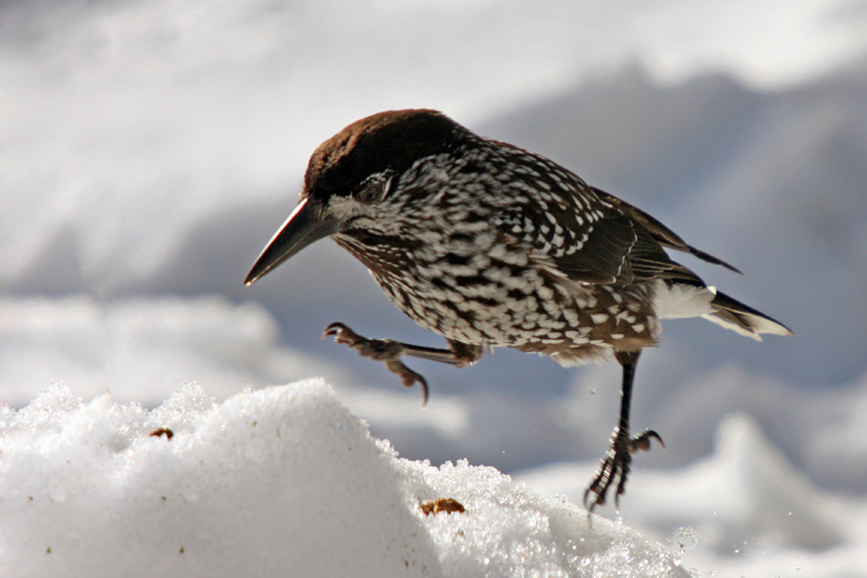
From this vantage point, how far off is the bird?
Somewhere near 444 millimetres.
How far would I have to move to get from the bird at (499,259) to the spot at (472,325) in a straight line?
Straight line: 37 millimetres.
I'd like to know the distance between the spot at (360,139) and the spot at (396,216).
About 42 millimetres apart.
